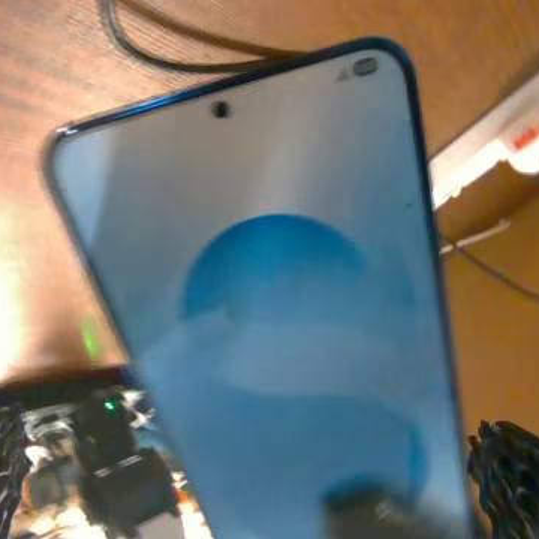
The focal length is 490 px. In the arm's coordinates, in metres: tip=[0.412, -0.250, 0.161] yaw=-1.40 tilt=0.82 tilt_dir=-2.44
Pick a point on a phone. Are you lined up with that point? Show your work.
Phone: at (240, 187)
Spot straight below the gripper: (196, 324)
Gap right in the picture ≈ 0.019 m
Gap up in the picture ≈ 0.021 m
Picture right, in the arm's axes = (cos(yaw), sin(yaw)) = (cos(-1.40), sin(-1.40)) = (0.170, -0.985)
Picture up, in the arm's axes = (-sin(yaw), cos(yaw)) = (0.985, 0.170)
Move = gap right × picture right + gap up × picture up = 0.019 × (0.170, -0.985) + 0.021 × (0.985, 0.170) = (0.024, -0.015) m
Target = tip + move = (0.412, -0.250) + (0.024, -0.015) = (0.436, -0.265) m
Length of the move = √(0.024² + (-0.015)²) = 0.028 m
Lined up (within 0.02 m)? 0.028 ≥ 0.02, so no
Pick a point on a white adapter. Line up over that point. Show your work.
White adapter: at (520, 134)
Spot straight below the gripper: (196, 324)
Gap right in the picture ≈ 0.313 m
Gap up in the picture ≈ -0.211 m, ignoring height (the point only appears above the landing spot because of the viewpoint)
Picture right, in the arm's axes = (cos(yaw), sin(yaw)) = (cos(-1.40), sin(-1.40)) = (0.170, -0.985)
Picture up, in the arm's axes = (-sin(yaw), cos(yaw)) = (0.985, 0.170)
Move = gap right × picture right + gap up × picture up = 0.313 × (0.170, -0.985) + (-0.211) × (0.985, 0.170) = (-0.155, -0.344) m
Target = tip + move = (0.412, -0.250) + (-0.155, -0.344) = (0.257, -0.594) m
Length of the move = √((-0.155)² + (-0.344)²) = 0.377 m
Lined up before moving (within 0.02 m)? 0.377 ≥ 0.02, so no
